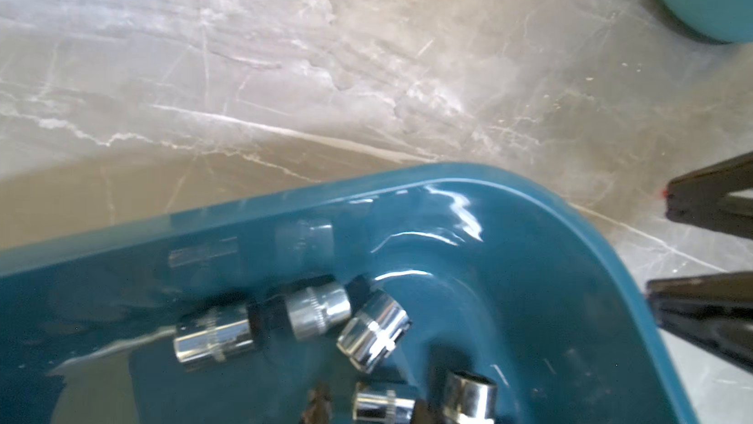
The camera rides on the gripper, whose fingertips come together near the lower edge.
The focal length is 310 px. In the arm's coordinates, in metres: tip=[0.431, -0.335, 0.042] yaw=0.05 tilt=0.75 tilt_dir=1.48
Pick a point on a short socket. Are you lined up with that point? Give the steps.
Short socket: pixel (317, 306)
Going straight down, the gripper lands at: (360, 405)
Error right in the picture ≈ -0.016 m
Error up in the picture ≈ 0.033 m
Picture right, in the arm's axes = (cos(yaw), sin(yaw)) = (cos(0.05), sin(0.05)) = (0.999, 0.050)
Picture up, in the arm's axes = (-sin(yaw), cos(yaw)) = (-0.050, 0.999)
Move = error right × picture right + error up × picture up = -0.016 × (0.999, 0.050) + 0.033 × (-0.050, 0.999) = (-0.018, 0.032) m
Target = tip + move = (0.431, -0.335) + (-0.018, 0.032) = (0.413, -0.303) m
Distance to move = √((-0.018)² + 0.032²) = 0.037 m
Lined up (within 0.02 m)? 0.037 ≥ 0.02, so no
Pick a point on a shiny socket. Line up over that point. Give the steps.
Shiny socket: pixel (378, 325)
Going straight down, the gripper lands at: (360, 405)
Error right in the picture ≈ 0.006 m
Error up in the picture ≈ 0.027 m
Picture right, in the arm's axes = (cos(yaw), sin(yaw)) = (cos(0.05), sin(0.05)) = (0.999, 0.050)
Picture up, in the arm's axes = (-sin(yaw), cos(yaw)) = (-0.050, 0.999)
Move = error right × picture right + error up × picture up = 0.006 × (0.999, 0.050) + 0.027 × (-0.050, 0.999) = (0.005, 0.027) m
Target = tip + move = (0.431, -0.335) + (0.005, 0.027) = (0.436, -0.308) m
Distance to move = √(0.005² + 0.027²) = 0.027 m
Lined up before the move (within 0.02 m)? 0.027 ≥ 0.02, so no
